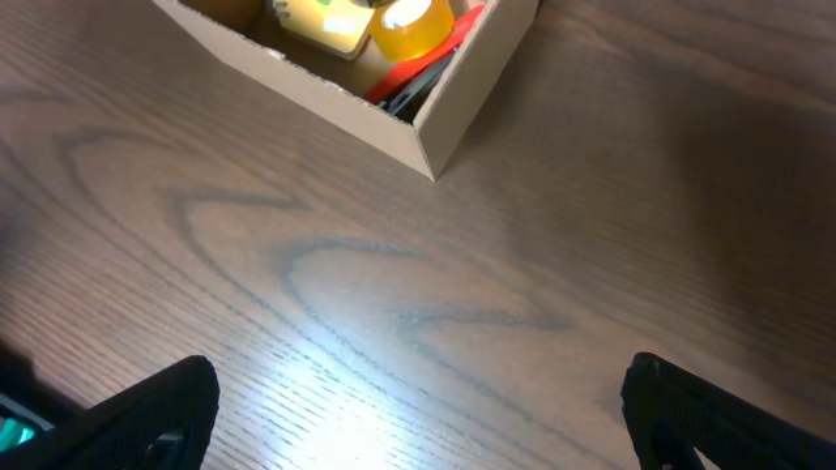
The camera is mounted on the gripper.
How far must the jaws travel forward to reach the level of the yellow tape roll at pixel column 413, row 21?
Close to 21.5 cm.
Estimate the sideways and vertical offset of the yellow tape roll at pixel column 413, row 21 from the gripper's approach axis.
Go 0.2 cm left and 8.2 cm up.
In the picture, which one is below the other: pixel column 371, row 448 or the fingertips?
Pixel column 371, row 448 appears below the fingertips in the picture.
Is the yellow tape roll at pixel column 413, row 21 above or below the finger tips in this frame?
In the frame, the yellow tape roll at pixel column 413, row 21 is above the finger tips.
